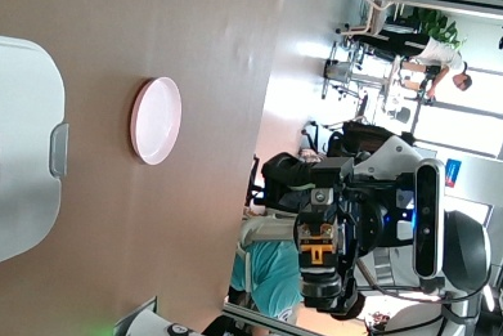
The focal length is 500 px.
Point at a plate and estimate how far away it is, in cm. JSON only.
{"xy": [158, 106], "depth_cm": 92.2}
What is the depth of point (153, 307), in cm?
113.7
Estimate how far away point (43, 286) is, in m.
0.792
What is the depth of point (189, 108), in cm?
102.5
